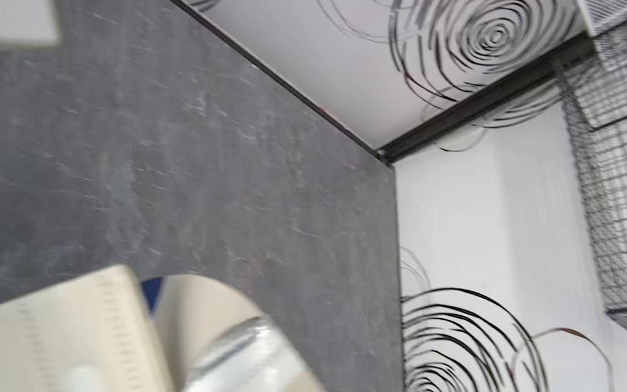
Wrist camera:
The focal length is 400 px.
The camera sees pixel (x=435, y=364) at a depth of 593 mm.
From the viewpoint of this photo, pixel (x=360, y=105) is 717 mm away.
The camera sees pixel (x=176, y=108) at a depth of 457 mm.
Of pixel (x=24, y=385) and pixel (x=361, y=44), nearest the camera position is pixel (x=24, y=385).
